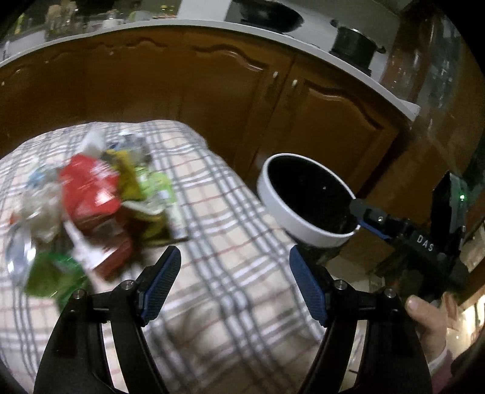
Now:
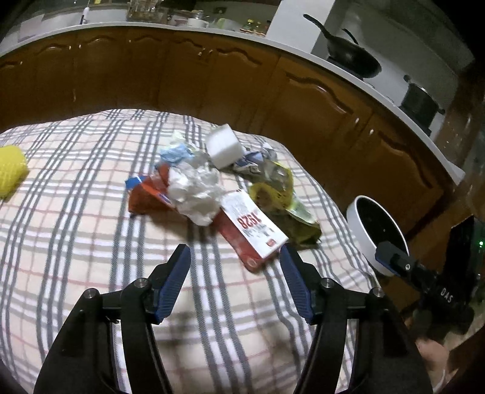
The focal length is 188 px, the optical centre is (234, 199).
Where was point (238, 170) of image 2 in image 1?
hidden
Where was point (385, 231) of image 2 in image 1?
[326, 189]
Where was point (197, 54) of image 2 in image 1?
[110, 55]
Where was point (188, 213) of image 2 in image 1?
[34, 234]
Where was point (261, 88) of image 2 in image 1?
[171, 70]
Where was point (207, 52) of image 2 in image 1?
[118, 50]
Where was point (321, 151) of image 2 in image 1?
[244, 117]
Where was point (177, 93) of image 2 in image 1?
[100, 99]
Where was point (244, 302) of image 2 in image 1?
hidden
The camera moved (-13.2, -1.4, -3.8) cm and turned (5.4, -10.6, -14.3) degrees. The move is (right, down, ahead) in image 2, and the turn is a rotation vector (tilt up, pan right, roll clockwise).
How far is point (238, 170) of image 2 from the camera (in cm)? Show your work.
Match in image 1: hidden, so can't triangulate
Depth by eye ≈ 28.6 cm
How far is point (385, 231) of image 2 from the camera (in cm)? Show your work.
Match in image 1: (326, 189)
Lens distortion: too large to triangulate
Depth by eye ≈ 35.8 cm
